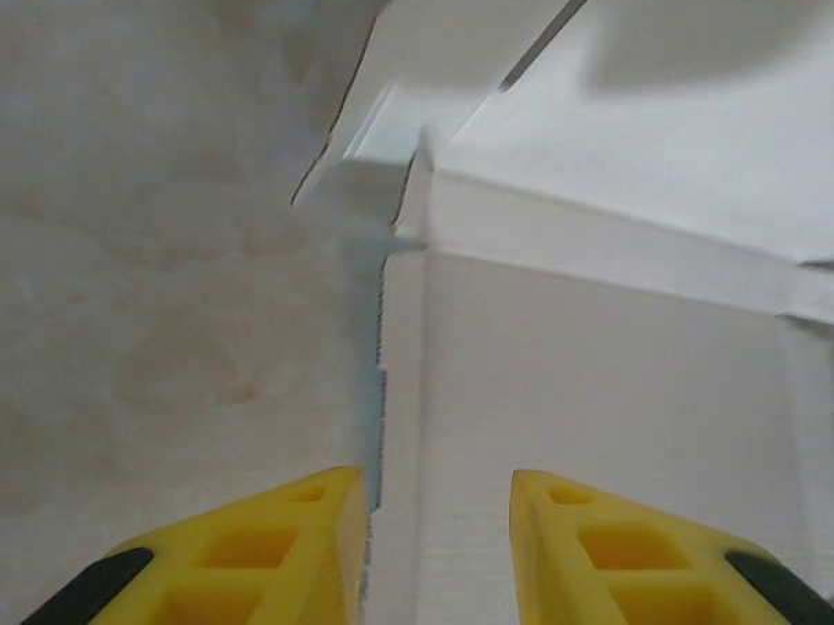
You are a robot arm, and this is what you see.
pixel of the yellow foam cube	not in view
